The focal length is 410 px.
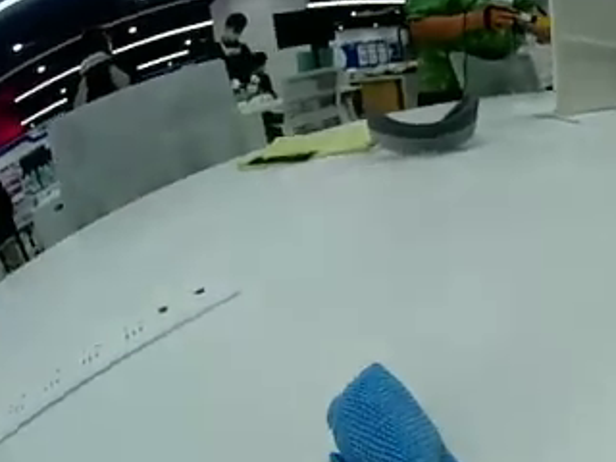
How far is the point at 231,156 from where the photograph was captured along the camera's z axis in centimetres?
94.8

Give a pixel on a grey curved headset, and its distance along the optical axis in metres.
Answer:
(422, 129), 0.544 metres

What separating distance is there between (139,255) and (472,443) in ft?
1.421

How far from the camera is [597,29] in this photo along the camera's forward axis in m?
0.720

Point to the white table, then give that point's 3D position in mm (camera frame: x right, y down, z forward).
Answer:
(580, 341), at (135, 51, 165)

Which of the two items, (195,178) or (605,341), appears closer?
(605,341)

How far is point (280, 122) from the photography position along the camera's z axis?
2.980 metres

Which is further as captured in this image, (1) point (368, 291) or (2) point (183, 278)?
(2) point (183, 278)

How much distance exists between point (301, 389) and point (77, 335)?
0.817 ft

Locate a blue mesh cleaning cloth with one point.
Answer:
(391,443)

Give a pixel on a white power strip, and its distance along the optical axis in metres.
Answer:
(97, 355), 0.281 metres

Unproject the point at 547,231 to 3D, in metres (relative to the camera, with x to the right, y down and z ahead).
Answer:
(0.182, -0.006, 0.277)

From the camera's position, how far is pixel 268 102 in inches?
124.52

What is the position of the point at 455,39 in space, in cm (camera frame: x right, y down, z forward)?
(41.6, -63.8, 115.2)

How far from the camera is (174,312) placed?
0.303m

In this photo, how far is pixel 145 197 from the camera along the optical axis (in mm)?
822

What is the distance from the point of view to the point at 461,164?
484 millimetres

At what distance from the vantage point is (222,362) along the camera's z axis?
0.752ft

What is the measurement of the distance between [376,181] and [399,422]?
1.275 ft

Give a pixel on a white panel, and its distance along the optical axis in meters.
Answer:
[603, 43], 0.745 meters

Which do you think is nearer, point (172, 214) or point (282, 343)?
point (282, 343)

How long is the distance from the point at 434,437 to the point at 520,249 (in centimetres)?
19.8
